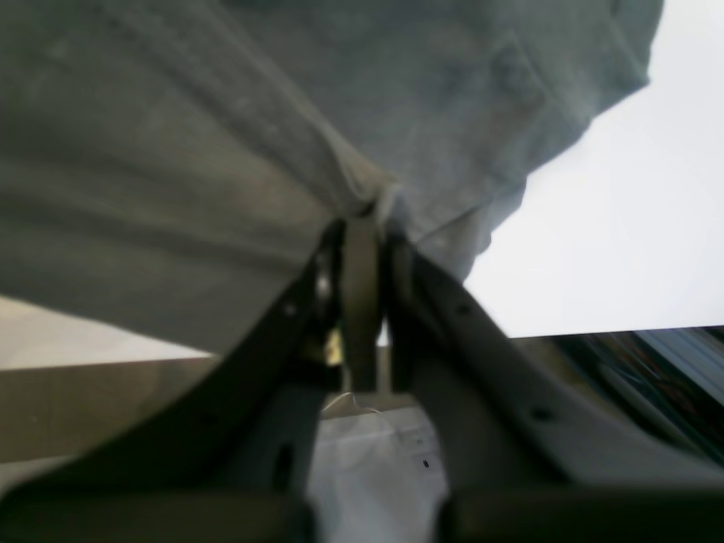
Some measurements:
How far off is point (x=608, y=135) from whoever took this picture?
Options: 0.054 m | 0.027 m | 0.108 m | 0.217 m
0.217 m
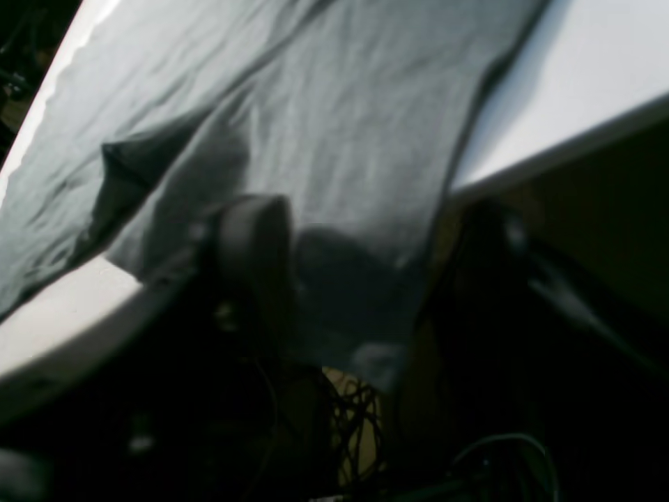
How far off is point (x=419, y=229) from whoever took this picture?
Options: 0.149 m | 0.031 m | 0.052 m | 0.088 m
0.088 m
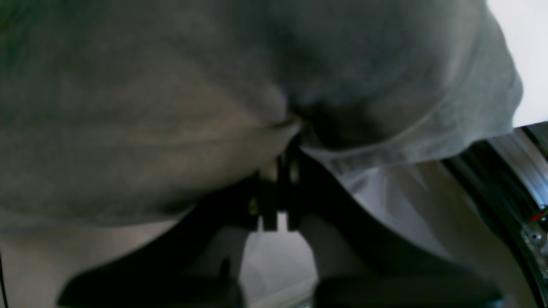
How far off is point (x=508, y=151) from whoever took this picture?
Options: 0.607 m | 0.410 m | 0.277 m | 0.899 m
0.607 m
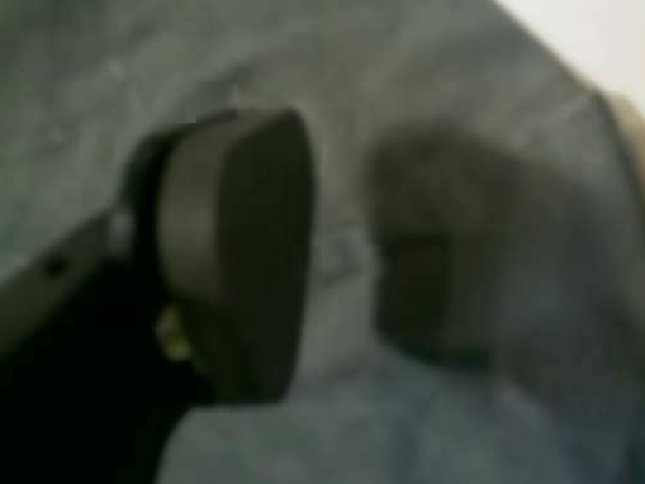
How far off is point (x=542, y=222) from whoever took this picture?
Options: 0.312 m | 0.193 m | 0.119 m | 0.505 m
0.119 m
